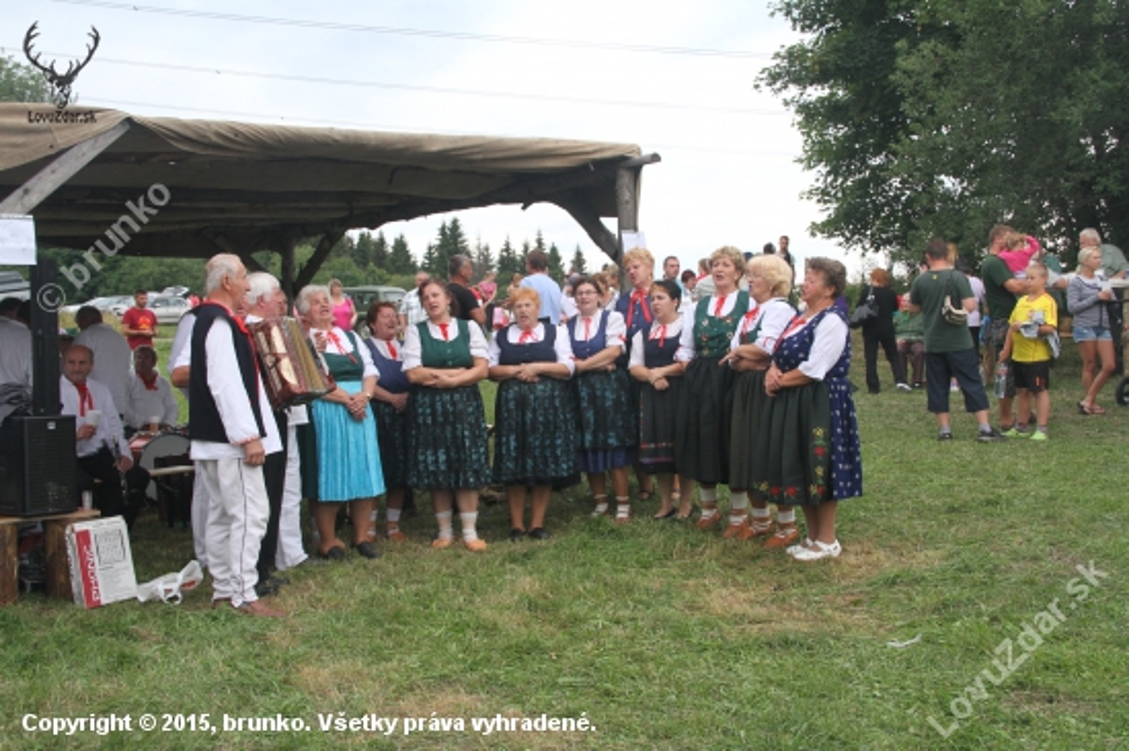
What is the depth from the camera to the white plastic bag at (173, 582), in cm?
520.7
